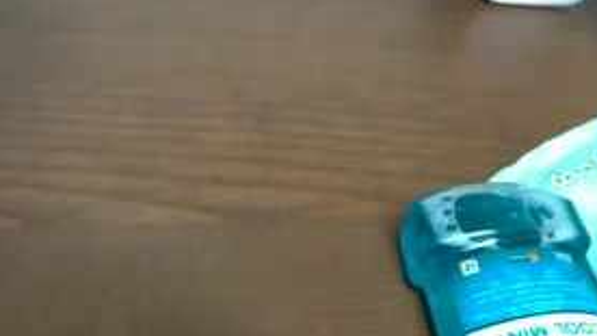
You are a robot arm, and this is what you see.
distance camera to the spot at (27, 178):
322 mm.
front-most of the spot at (152, 128), the spot at (552, 324):
The spot at (552, 324).
larger camera distance the spot at (554, 115) or the spot at (585, 315):
The spot at (554, 115).
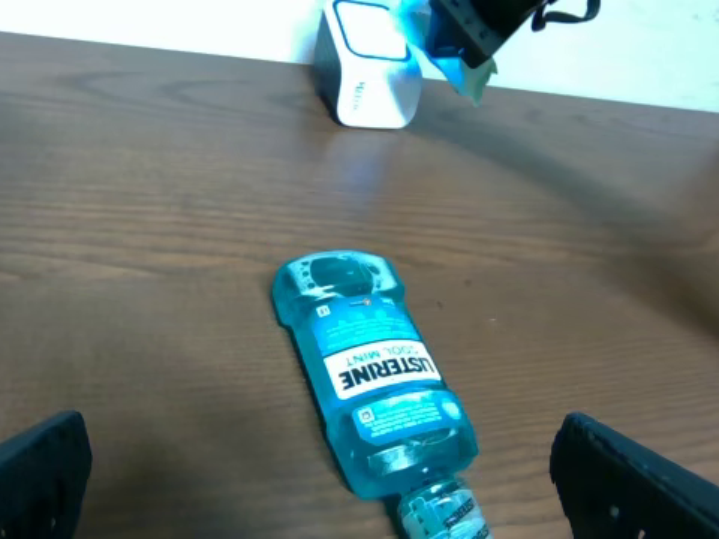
distance camera to the spot at (402, 259):
363 mm.
front-most of the spot at (677, 481), the spot at (92, 220):
The spot at (677, 481).
larger camera distance the spot at (635, 208) or the spot at (125, 156):
The spot at (635, 208).
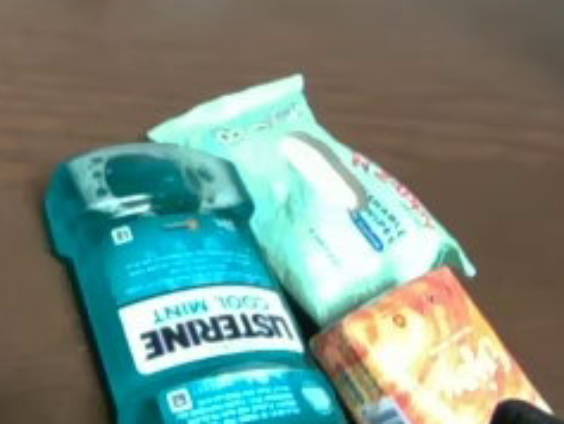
distance camera to the spot at (358, 229):
302 mm.
front-most of the spot at (479, 84), the spot at (441, 306):
The spot at (441, 306).
larger camera distance the spot at (105, 36) or the spot at (210, 156):
The spot at (105, 36).
